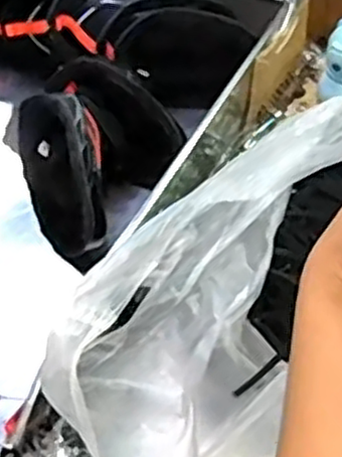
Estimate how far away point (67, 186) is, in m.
0.779
